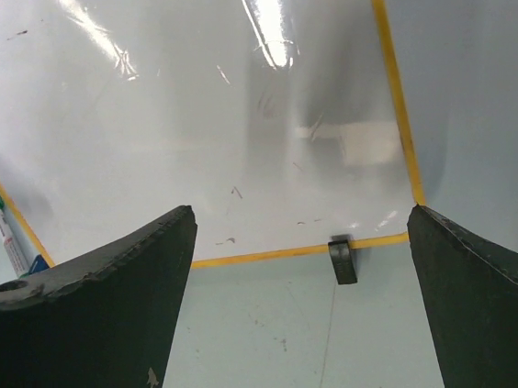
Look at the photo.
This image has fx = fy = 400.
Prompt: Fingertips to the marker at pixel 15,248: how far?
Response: 36.7cm

